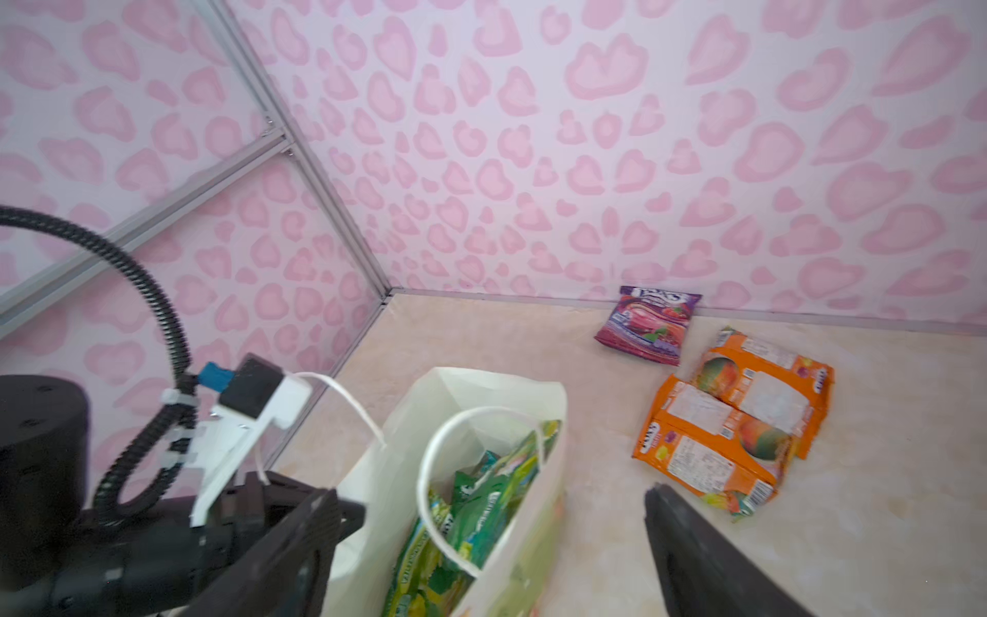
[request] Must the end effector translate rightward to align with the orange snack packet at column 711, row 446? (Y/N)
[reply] Y
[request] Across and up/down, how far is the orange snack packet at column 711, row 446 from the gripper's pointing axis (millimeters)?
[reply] right by 269 mm, down by 240 mm
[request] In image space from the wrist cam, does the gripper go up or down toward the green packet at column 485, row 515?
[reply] down
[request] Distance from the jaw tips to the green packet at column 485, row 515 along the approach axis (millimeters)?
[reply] around 136 mm
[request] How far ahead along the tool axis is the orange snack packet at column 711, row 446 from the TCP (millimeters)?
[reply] around 248 mm
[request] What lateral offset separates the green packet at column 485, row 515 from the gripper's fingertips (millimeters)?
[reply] left by 5 mm
